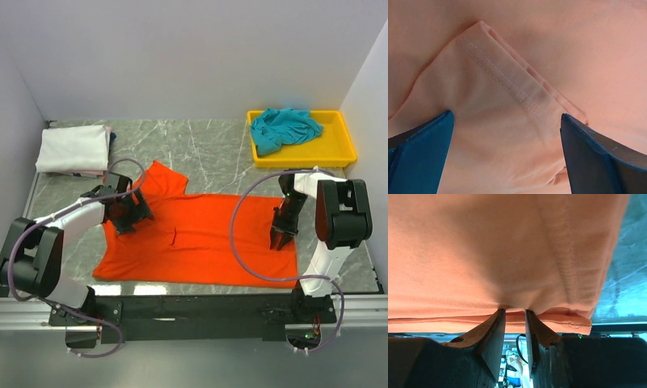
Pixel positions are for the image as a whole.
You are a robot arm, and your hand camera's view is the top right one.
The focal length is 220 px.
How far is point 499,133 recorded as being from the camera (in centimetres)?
17.1

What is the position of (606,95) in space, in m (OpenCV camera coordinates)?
(0.086, -0.001, 0.215)

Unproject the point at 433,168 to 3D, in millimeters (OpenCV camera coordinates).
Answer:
(-45, 39, 119)

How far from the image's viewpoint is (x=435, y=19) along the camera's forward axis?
0.376ft

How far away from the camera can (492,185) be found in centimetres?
19.4

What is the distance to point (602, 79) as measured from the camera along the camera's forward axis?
0.655ft

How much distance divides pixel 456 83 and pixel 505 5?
0.055 m

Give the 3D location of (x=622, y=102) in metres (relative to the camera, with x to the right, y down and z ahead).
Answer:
(0.110, 0.006, 0.235)

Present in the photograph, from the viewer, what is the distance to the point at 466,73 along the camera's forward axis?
13.7 centimetres

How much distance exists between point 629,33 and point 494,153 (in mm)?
149

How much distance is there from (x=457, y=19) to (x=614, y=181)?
106mm

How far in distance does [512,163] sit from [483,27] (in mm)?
117

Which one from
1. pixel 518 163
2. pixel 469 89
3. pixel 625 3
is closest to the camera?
pixel 469 89

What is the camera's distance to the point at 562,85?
0.182 m

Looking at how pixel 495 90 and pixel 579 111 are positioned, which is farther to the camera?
pixel 579 111

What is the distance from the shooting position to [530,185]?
226 mm

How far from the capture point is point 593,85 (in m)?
0.199

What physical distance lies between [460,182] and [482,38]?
0.383ft

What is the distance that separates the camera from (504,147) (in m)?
0.181

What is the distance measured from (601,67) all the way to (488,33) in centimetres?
10.7

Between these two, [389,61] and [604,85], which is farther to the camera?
[604,85]

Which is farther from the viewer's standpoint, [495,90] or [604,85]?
[604,85]

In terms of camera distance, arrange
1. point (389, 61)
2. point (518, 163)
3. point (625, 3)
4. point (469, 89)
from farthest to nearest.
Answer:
point (518, 163)
point (625, 3)
point (469, 89)
point (389, 61)
